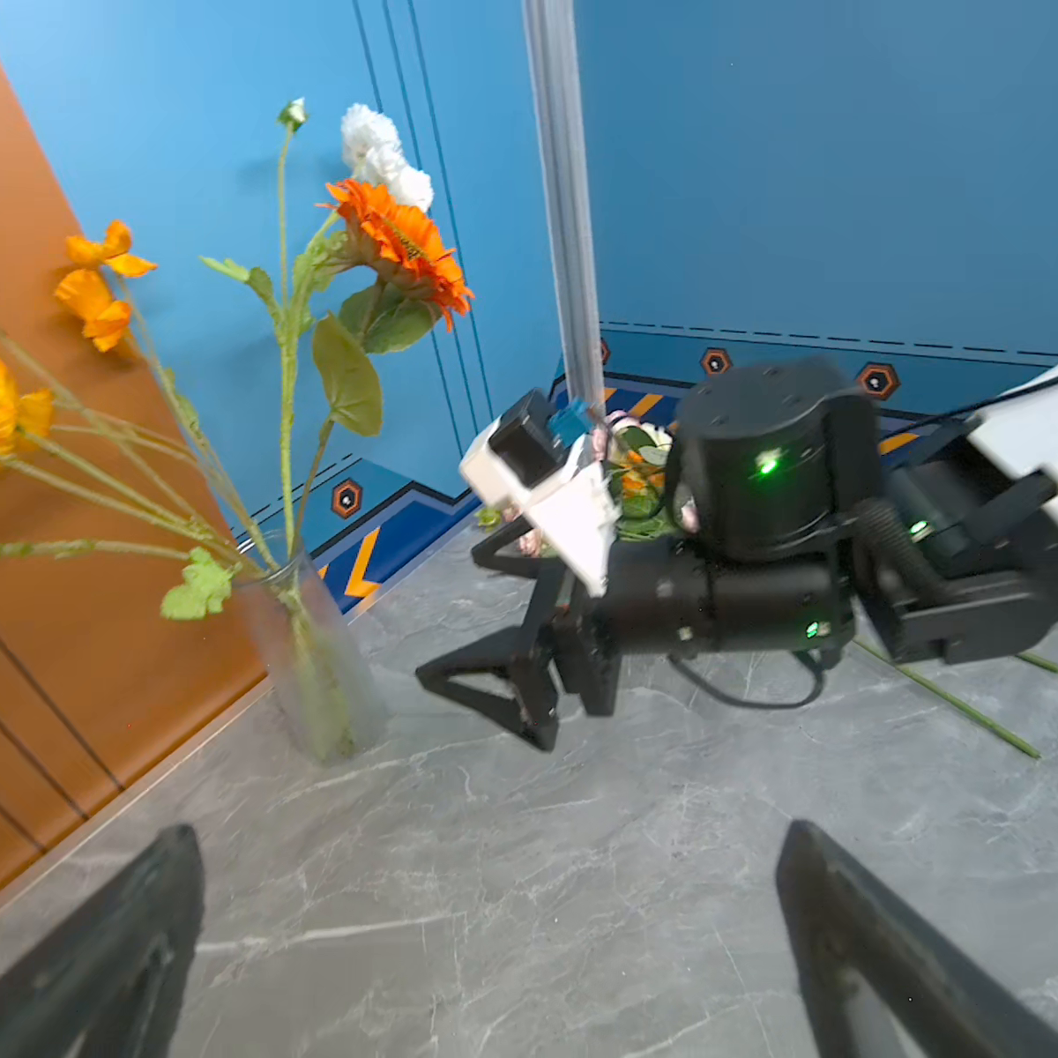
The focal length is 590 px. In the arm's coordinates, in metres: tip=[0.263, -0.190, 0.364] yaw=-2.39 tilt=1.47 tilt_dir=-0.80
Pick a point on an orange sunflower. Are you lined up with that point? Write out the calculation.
Orange sunflower: at (399, 242)
Going straight down, the gripper lands: below the image
Offset right in the image ≈ -0.043 m
Offset up in the image ≈ 0.339 m
Image right, in the arm's axes = (cos(yaw), sin(yaw)) = (cos(-2.39), sin(-2.39)) = (-0.731, -0.683)
Image up, in the arm's axes = (-sin(yaw), cos(yaw)) = (0.683, -0.731)
Move = offset right × image right + offset up × image up = -0.043 × (-0.731, -0.683) + 0.339 × (0.683, -0.731) = (0.263, -0.218) m
Goal = tip + move = (0.263, -0.190) + (0.263, -0.218) = (0.526, -0.408) m
Distance to move = √(0.263² + (-0.218)²) = 0.342 m
Lined up (within 0.02 m)? 0.342 ≥ 0.02, so no
